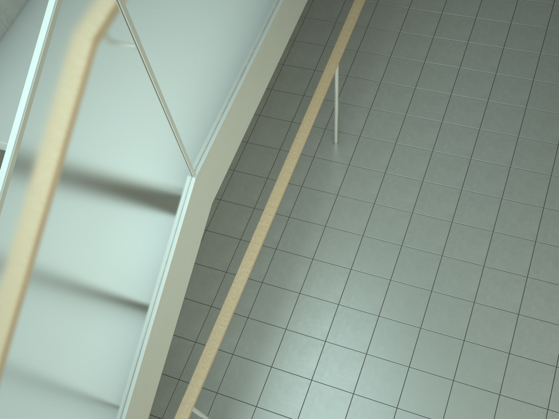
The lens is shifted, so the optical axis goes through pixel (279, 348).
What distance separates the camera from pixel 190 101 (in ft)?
6.36

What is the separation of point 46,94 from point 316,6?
4.55 meters

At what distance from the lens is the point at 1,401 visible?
4.72ft

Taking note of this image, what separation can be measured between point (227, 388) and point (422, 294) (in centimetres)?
166

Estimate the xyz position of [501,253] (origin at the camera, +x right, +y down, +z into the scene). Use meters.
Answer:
(1.74, -0.74, 3.62)

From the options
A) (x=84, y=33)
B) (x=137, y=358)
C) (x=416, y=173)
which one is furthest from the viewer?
(x=416, y=173)

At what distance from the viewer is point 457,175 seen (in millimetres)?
3890

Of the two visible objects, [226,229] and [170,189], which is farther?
[226,229]

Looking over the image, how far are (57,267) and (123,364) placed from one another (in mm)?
656

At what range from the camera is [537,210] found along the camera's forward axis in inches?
146

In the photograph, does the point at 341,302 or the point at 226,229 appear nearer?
the point at 341,302

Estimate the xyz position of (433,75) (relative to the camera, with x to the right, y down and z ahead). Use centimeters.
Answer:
(142, -251, 426)

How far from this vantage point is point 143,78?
161 centimetres

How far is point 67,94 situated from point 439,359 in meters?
2.86

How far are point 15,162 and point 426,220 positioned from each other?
3.23m

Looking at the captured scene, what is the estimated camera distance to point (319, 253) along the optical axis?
149 inches

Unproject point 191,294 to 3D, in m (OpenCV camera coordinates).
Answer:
(-0.72, -0.44, 3.80)

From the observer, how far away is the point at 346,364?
3470 millimetres

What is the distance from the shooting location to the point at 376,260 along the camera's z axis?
372cm

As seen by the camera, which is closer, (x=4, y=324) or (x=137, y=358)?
(x=4, y=324)

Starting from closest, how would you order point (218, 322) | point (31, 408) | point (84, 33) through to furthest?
1. point (84, 33)
2. point (31, 408)
3. point (218, 322)

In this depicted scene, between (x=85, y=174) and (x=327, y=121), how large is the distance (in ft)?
10.8

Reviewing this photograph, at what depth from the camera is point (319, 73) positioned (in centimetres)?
442
